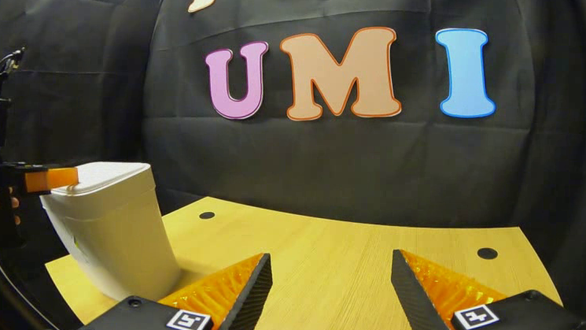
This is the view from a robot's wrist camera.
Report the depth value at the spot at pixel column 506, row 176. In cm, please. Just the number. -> 56.1
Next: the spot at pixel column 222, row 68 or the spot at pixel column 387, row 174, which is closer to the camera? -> spot at pixel column 387, row 174
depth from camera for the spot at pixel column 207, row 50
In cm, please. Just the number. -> 93.3
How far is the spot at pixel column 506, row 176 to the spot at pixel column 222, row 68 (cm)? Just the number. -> 105.2
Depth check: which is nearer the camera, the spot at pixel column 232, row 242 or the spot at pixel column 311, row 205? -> spot at pixel column 232, row 242
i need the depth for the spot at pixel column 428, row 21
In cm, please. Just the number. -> 57.6
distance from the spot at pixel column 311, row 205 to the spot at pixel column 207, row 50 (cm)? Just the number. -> 80.8
